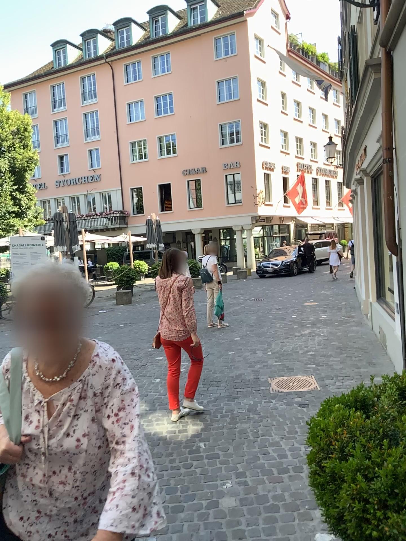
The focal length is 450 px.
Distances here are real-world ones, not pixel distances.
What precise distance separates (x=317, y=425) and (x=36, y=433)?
0.84 meters

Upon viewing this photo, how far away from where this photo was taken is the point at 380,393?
4.82ft

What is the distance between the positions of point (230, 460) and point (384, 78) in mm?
3750

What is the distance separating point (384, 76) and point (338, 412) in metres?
3.99

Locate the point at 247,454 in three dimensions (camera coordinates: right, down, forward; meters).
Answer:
(0.32, 1.38, 3.36)

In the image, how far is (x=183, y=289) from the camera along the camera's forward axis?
4.16 m

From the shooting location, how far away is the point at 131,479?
1273mm

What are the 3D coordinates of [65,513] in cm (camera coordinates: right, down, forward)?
(-40, 71, 131)

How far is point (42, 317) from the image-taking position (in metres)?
1.23

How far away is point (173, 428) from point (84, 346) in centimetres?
290

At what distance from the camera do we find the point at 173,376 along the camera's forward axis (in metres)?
4.27

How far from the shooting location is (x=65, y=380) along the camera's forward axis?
1.33 meters

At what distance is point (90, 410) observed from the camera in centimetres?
130

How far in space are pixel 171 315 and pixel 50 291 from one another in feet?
9.67

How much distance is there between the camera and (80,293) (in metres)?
1.33

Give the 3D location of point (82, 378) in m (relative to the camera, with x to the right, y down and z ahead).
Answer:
(-0.36, 0.32, 1.32)

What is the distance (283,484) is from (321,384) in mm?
1922

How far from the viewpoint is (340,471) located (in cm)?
118
